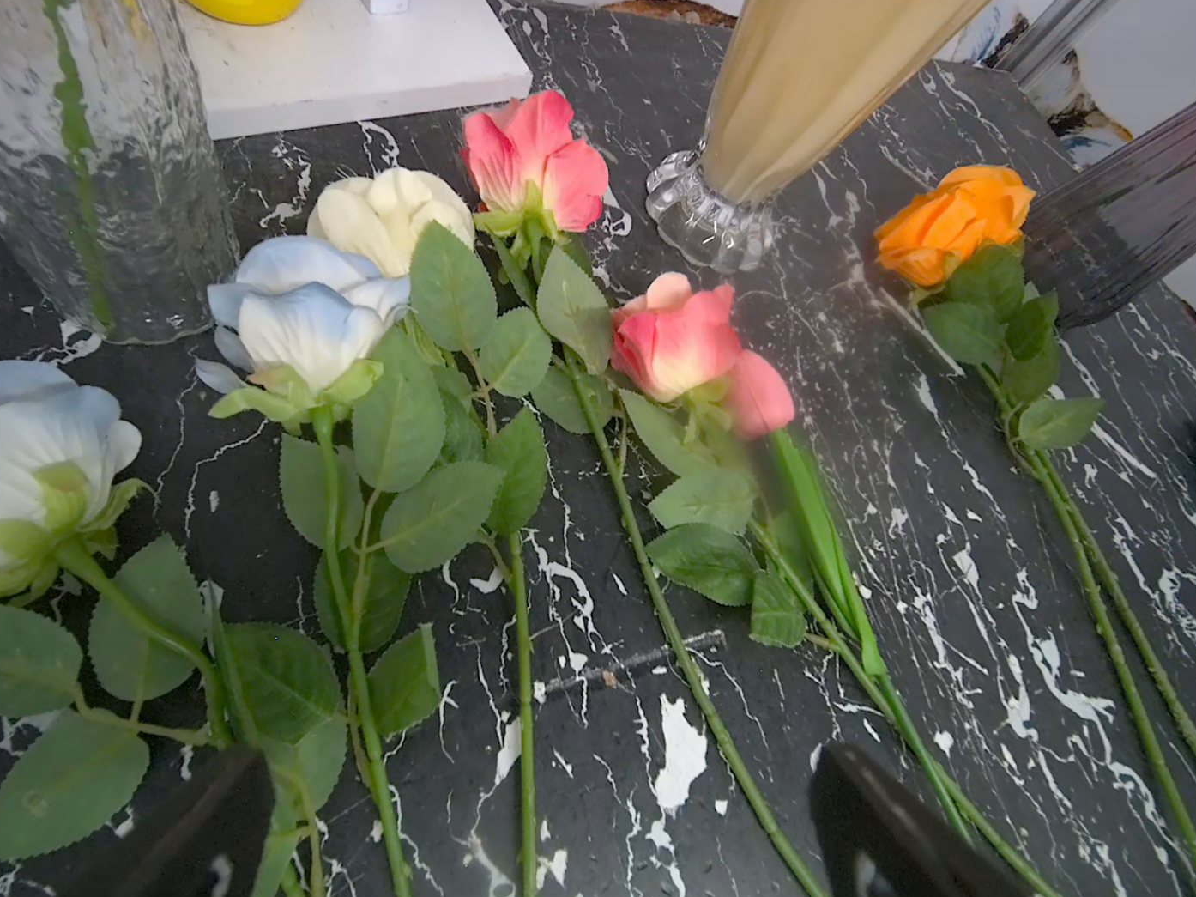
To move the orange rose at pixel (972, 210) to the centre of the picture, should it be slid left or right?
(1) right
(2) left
(2) left
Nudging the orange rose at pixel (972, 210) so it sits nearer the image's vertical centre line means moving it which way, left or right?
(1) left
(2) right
(1) left
